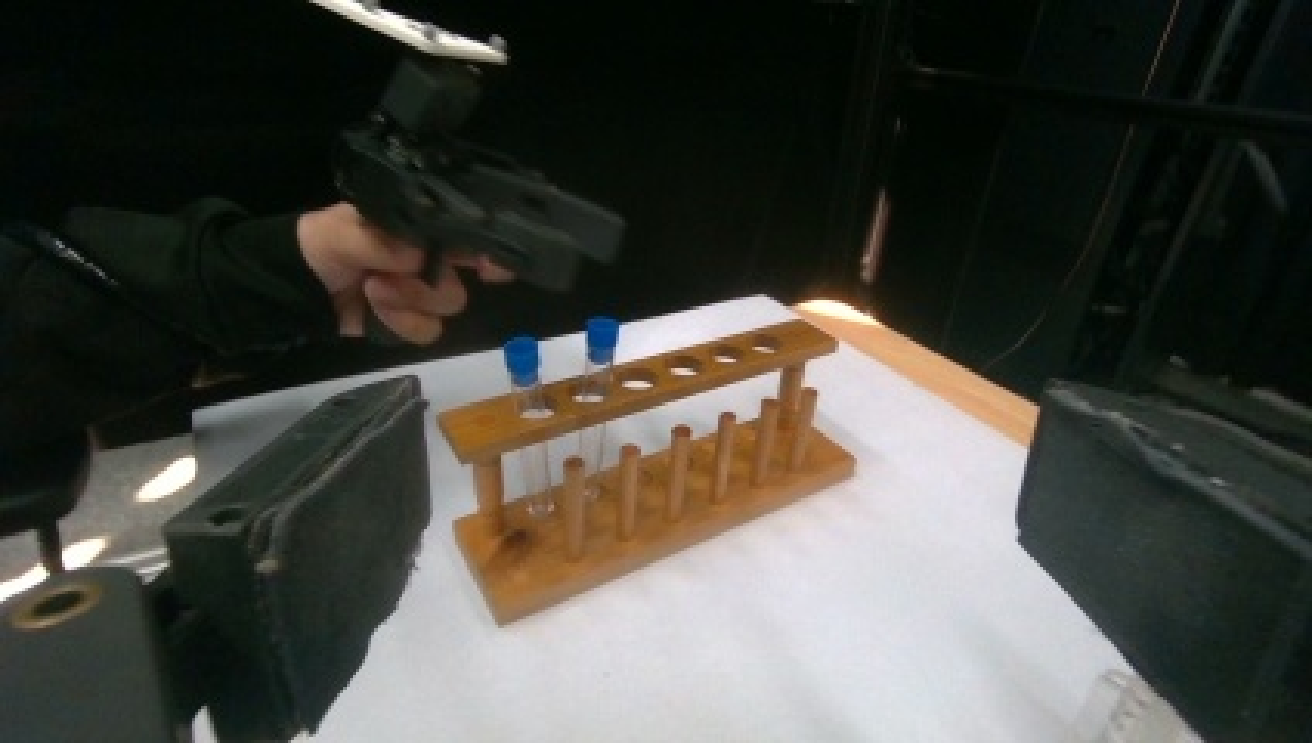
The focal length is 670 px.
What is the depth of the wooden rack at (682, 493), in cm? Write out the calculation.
Physical size ~ 20.9 cm
Edges: (455, 522), (811, 428)
Apparent size = sqrt((811 - 455)**2 + (522 - 428)**2) = 368 px
Depth = focal length * physical size / apparent size = 670 * 20.9 / 368 = 38.1 cm
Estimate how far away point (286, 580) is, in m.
0.064
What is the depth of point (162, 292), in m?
0.343
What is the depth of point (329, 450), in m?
0.076
